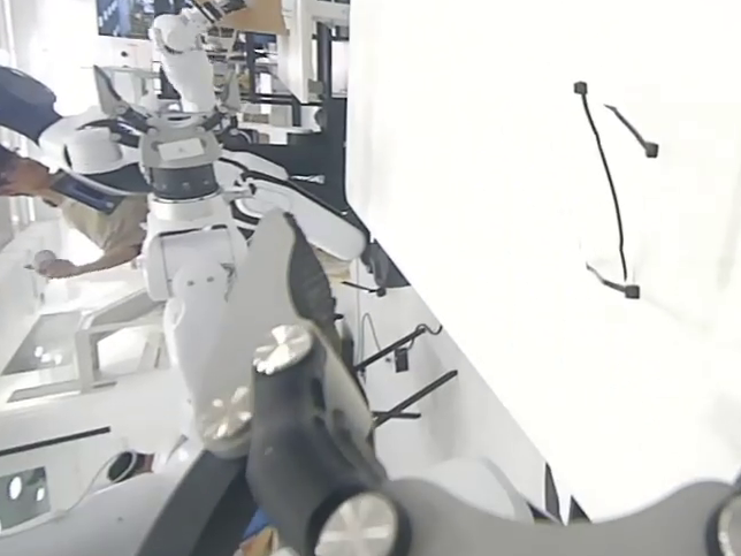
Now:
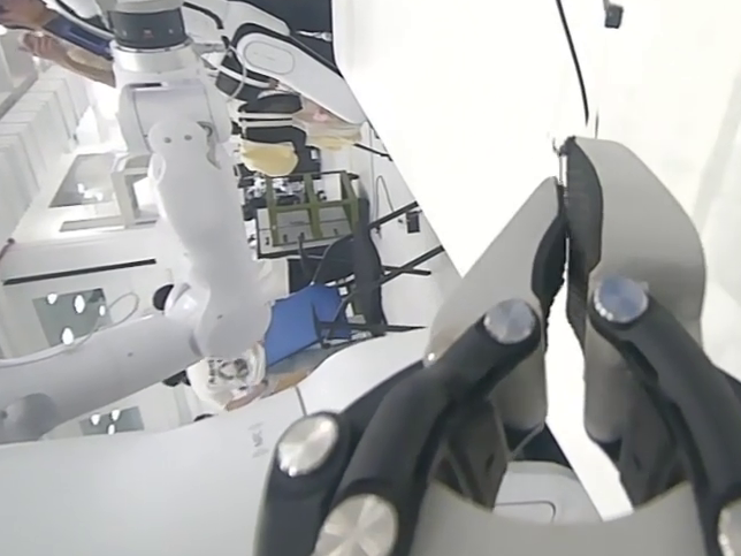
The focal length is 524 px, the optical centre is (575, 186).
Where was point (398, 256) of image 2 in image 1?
[386, 399]
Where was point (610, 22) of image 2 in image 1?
[649, 155]
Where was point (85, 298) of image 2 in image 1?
[23, 480]
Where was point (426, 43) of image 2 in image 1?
[451, 179]
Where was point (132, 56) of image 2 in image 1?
[168, 207]
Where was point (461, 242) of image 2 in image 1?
[491, 356]
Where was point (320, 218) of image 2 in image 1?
hidden
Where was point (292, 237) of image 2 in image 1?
hidden
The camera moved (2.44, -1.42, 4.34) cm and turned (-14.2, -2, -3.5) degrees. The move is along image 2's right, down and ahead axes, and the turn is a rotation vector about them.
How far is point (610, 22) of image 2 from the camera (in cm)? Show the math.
In image 1: (649, 155)
Lens distortion: small
With the camera's turn undone = (649, 155) rotated by (14.2, 2, 3.5) degrees = (678, 25)
Parallax in x = 678 - 610 = 68 px
Pixels from centre = 678 - 575 = 103 px
Depth = (focal length * move right - pixels from centre * move ahead) / parallax = (524 * 2.44 - 103 * 4.34) / 68 = (1278.56 - 447.02) / 68 = 831.54 / 68 = 12.2 cm
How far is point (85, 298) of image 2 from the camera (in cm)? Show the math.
In image 1: (23, 480)
Lens distortion: too large to triangulate
Estimated depth ≈ 450.7 cm
